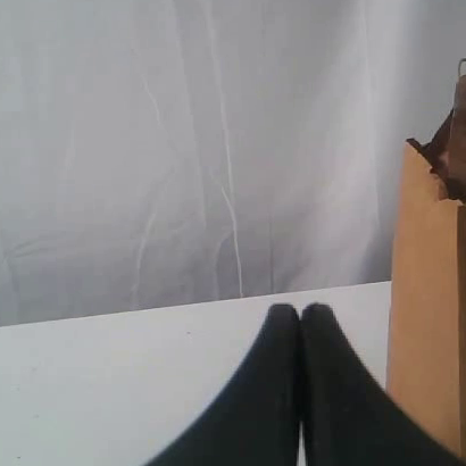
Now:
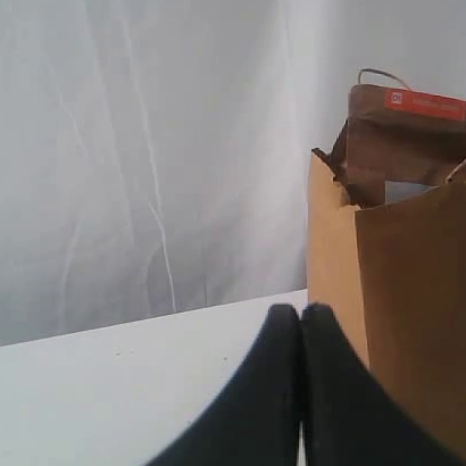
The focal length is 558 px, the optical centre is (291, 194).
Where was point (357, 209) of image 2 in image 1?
[459, 204]
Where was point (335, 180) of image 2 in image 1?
[432, 172]
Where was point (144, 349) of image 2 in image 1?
[213, 331]
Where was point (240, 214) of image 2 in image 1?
[310, 205]
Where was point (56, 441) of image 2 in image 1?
[129, 412]
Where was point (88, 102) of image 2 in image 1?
[170, 88]
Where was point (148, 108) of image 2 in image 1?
[227, 96]
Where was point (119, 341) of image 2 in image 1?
[189, 321]
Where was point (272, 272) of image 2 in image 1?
[338, 265]
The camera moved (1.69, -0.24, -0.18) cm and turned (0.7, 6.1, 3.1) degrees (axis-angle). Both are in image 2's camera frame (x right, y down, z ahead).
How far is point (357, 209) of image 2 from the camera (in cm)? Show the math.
Match in image 1: (459, 204)
Lens distortion: small
Without the rotation = (459, 204) rotated by (-0.7, -6.1, -3.1) degrees = (397, 203)
Disparity in x = 397 − 357 = 40 px
Pixels from centre = 397 − 291 = 106 px
Depth = (focal length × move right − pixels from centre × move ahead) ÷ disparity = (558 × 1.69 − 106 × (-0.18)) ÷ 40 = (943.02 − (-19.08)) ÷ 40 = 962.1 ÷ 40 = 24.1 cm
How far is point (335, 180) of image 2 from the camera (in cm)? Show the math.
Match in image 1: (432, 172)
Lens distortion: small
Without the rotation = (432, 172) rotated by (-0.7, -6.1, -3.1) degrees = (369, 173)
Disparity in x = 369 − 335 = 34 px
Pixels from centre = 369 − 291 = 78 px
Depth = (focal length × move right − pixels from centre × move ahead) ÷ disparity = (558 × 1.69 − 78 × (-0.18)) ÷ 34 = (943.02 − (-14.04)) ÷ 34 = 957.06 ÷ 34 = 28.1 cm
